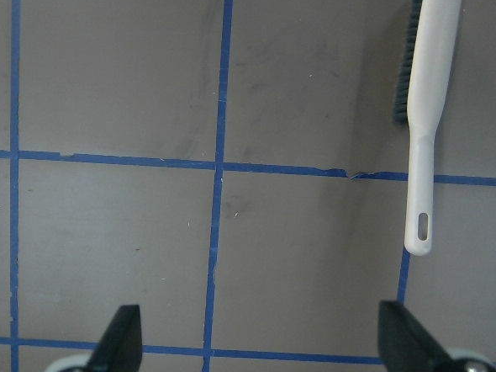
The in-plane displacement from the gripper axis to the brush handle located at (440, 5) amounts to 19.8 cm to the right and 19.8 cm up.
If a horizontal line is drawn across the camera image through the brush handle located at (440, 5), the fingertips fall below it.
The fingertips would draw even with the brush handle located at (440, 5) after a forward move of 25.2 cm.
